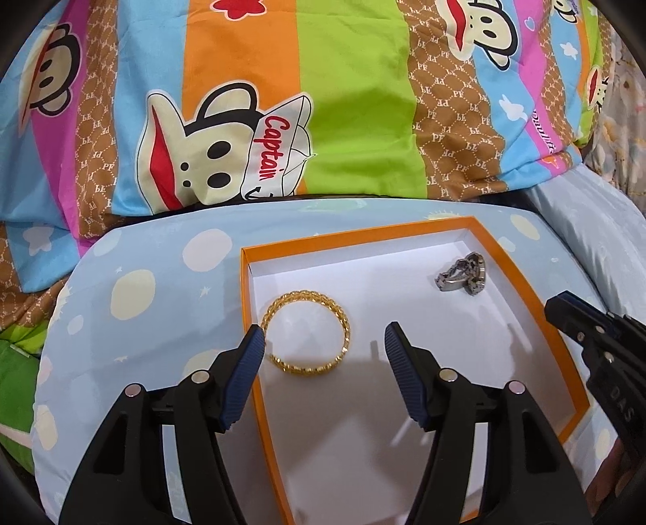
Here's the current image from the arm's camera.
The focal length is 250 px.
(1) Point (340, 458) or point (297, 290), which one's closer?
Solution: point (340, 458)
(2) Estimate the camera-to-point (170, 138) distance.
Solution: around 0.204 metres
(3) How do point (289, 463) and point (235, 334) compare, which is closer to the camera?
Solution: point (289, 463)
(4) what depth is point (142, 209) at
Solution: around 0.246 metres
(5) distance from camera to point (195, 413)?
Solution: around 0.056 metres
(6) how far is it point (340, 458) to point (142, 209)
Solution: around 0.325 metres
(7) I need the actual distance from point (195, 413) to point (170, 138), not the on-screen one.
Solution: around 0.261 metres
